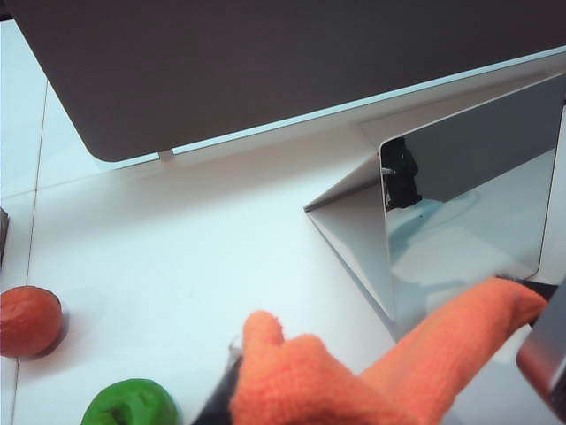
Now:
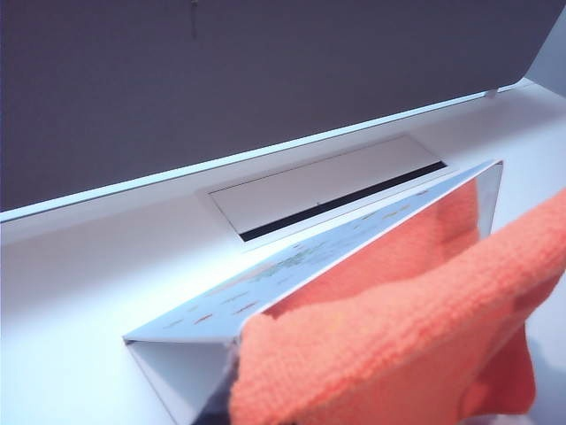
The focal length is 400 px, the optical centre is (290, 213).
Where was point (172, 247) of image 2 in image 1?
[332, 159]
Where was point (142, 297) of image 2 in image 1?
[314, 187]
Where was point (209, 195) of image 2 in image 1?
[358, 125]
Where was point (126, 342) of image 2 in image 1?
[306, 210]
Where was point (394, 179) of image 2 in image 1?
hidden
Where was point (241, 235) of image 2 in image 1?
hidden
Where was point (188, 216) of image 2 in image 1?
[343, 139]
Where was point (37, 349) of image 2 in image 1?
[256, 209]
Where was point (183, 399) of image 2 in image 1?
[341, 241]
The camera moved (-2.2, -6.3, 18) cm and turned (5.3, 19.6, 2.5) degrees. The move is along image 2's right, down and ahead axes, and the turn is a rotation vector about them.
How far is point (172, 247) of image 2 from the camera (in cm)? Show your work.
Match in image 1: (332, 159)
Lens distortion: small
Without the rotation = (332, 159) rotated by (-5.3, -19.6, -2.5) degrees = (192, 197)
Disparity in y = 197 - 247 = -50 px
Pixels from centre = 197 - 213 = -16 px
Depth = (focal length × move down - pixels from centre × move ahead) / disparity = (400 × (-6.3) - (-16) × 18) / (-50) = (-2520 - (-288)) / (-50) = -2232 / (-50) = 44.6 cm
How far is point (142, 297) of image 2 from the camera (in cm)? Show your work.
Match in image 1: (314, 187)
Lens distortion: small
Without the rotation = (314, 187) rotated by (-5.3, -19.6, -2.5) degrees = (174, 226)
Disparity in y = 226 - 297 = -71 px
Pixels from centre = 226 - 213 = 13 px
Depth = (focal length × move down - pixels from centre × move ahead) / disparity = (400 × (-6.3) - 13 × 18) / (-71) = (-2520 - 234) / (-71) = -2754 / (-71) = 38.8 cm
